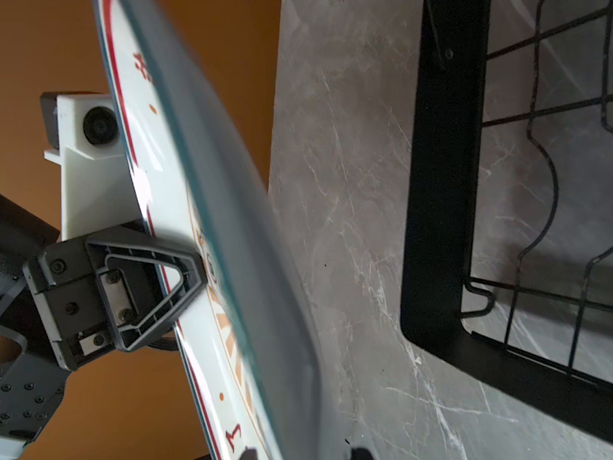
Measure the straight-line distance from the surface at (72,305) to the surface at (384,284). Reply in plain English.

Just about 25.6 centimetres.

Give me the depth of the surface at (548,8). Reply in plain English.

22.8 centimetres from the camera.

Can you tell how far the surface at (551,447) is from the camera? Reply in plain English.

About 22.1 centimetres from the camera.

